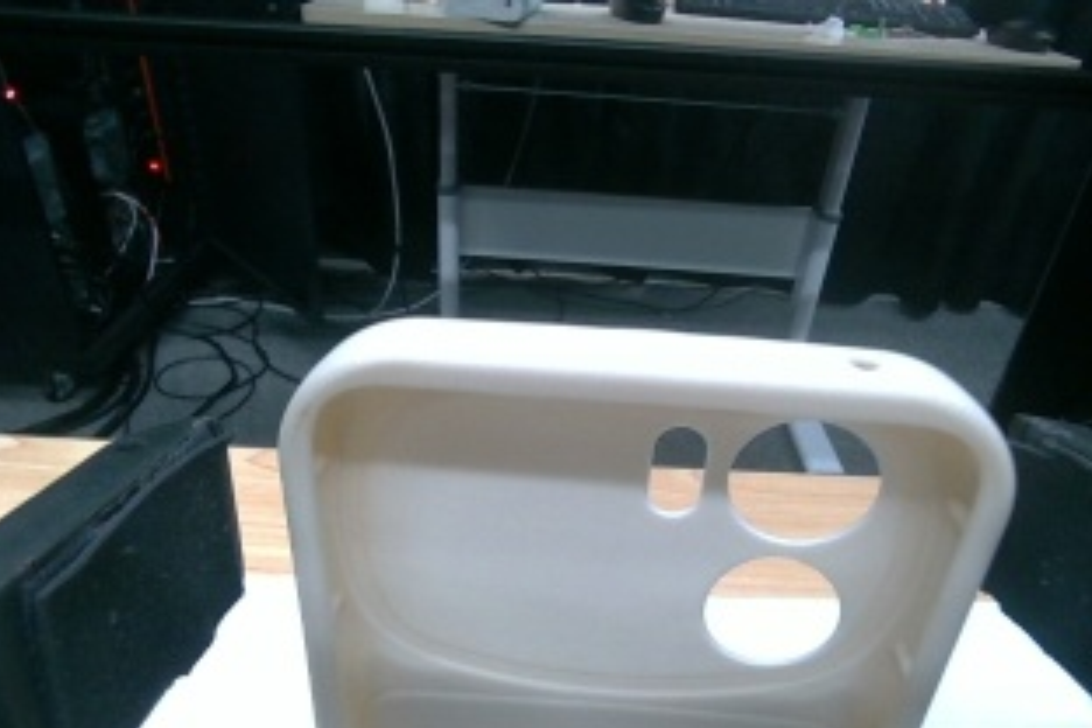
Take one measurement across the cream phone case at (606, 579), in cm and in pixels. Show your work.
True size: about 6.9 cm
Endpoints: (295, 579), (981, 579)
Size in pixels = 981 - 295 = 686 px
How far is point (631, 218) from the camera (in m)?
1.606
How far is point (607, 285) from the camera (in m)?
2.073
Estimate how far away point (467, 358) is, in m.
0.071
